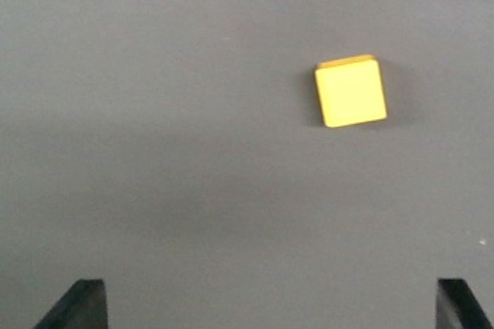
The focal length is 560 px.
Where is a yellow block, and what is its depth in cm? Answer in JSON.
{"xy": [349, 83], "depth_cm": 47.2}
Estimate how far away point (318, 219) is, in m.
0.546
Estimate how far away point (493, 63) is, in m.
0.509
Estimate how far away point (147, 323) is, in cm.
57.9
